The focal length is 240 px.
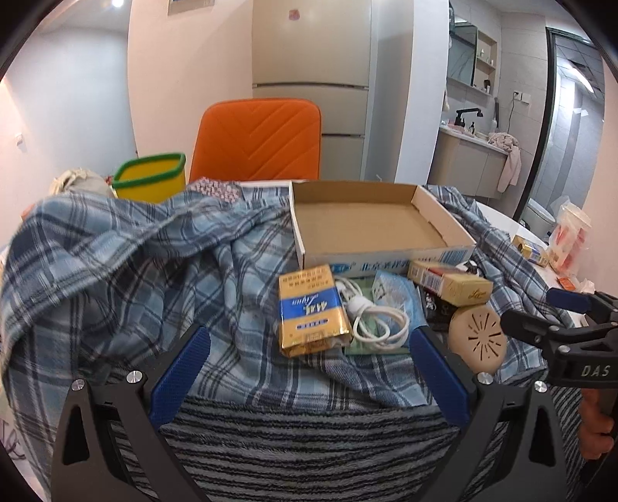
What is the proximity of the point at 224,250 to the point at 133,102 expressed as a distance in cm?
169.6

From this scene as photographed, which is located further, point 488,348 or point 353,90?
point 353,90

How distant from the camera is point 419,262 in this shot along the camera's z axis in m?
0.25

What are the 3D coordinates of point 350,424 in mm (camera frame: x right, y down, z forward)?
(27, 103, 118)

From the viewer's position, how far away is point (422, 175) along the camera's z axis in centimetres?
125.6

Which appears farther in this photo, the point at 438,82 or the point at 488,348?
the point at 438,82

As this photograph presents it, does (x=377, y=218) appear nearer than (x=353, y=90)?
Yes

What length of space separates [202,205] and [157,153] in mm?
1498

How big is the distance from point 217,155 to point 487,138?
1992mm

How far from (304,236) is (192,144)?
1.48m

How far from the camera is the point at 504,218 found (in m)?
0.44

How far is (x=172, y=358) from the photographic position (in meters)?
0.07

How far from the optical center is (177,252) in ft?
0.70

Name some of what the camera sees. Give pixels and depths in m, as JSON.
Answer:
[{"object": "gold soft pack", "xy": [311, 313], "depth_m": 0.193}, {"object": "blue packet", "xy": [398, 297], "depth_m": 0.206}, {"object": "blue plaid cloth", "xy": [135, 263], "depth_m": 0.193}, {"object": "orange chair", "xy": [259, 139], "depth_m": 0.514}, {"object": "open cardboard box", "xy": [367, 224], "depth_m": 0.356}, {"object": "striped fuzzy cloth", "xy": [309, 444], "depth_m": 0.110}]

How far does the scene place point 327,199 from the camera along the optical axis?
0.40m

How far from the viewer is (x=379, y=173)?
1455 millimetres

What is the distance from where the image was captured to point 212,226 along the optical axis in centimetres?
28.5

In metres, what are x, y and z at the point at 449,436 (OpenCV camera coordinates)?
(0.110, 0.139, 0.119)
